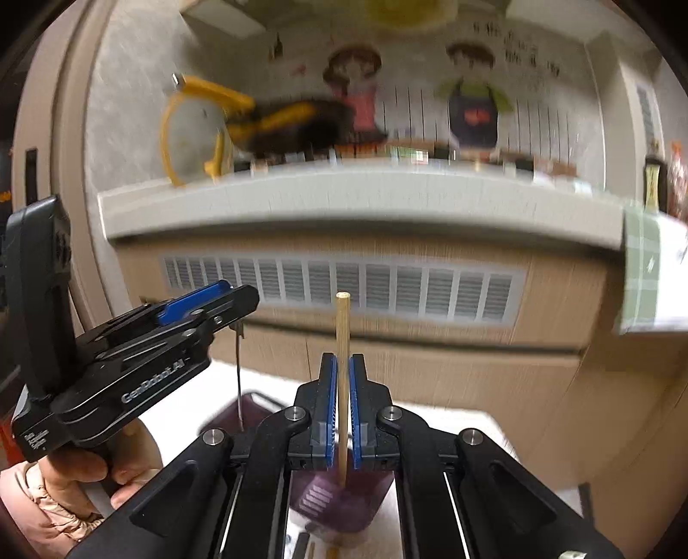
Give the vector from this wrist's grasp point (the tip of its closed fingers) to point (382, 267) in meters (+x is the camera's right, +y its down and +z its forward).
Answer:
(0.046, -0.065, 0.178)

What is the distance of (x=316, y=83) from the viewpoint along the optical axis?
684mm

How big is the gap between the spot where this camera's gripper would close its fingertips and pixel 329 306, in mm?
222

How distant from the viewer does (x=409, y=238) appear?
0.29m

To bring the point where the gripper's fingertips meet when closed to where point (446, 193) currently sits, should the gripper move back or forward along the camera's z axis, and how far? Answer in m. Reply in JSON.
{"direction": "forward", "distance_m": 0.102}

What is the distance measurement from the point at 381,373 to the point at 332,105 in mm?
498

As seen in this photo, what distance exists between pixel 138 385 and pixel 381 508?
285 mm

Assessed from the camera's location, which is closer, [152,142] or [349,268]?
[349,268]

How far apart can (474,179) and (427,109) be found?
0.63 metres

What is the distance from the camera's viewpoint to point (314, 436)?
0.240 ft

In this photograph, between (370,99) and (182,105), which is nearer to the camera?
(182,105)

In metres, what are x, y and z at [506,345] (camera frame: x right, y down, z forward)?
(0.223, 0.073, 0.305)

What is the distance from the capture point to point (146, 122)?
44.1 cm

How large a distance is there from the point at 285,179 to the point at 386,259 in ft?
0.48

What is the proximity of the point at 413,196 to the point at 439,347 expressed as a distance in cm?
20.9

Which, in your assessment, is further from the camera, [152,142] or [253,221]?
[152,142]

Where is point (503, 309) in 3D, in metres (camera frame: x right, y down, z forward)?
(0.199, 0.022, 0.283)

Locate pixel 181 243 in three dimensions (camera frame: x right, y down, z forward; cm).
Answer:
(-27.3, -8.2, 38.3)

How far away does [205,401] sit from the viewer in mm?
373

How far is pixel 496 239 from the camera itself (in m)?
0.26

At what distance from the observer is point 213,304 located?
143 millimetres

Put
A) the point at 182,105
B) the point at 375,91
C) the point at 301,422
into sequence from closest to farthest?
the point at 301,422
the point at 182,105
the point at 375,91

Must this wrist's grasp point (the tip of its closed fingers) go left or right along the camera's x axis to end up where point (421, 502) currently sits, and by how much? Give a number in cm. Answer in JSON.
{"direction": "right", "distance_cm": 1.7}

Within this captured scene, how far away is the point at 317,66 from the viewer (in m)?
0.65

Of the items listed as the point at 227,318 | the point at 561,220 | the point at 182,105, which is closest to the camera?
the point at 227,318

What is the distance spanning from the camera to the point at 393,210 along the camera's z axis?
25.4 cm

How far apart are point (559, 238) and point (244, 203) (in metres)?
0.38
